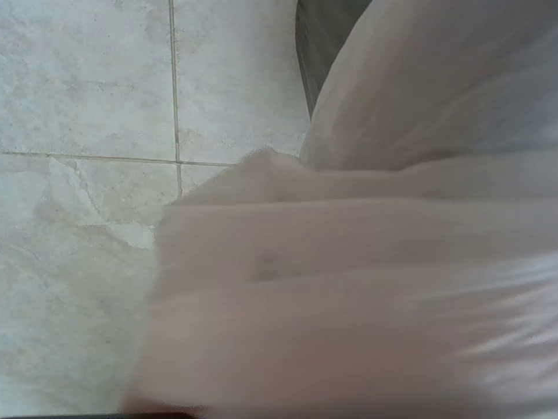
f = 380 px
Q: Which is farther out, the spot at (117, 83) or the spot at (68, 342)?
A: The spot at (68, 342).
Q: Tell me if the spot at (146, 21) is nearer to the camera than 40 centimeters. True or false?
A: True.
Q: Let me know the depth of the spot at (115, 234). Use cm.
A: 38.1 centimeters.
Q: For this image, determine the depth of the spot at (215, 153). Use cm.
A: 33.7 centimeters.
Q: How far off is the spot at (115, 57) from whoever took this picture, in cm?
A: 28.3 centimeters.
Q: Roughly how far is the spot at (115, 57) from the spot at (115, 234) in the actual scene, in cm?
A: 17.4 centimeters.
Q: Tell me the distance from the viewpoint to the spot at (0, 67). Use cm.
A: 28.2 centimeters.
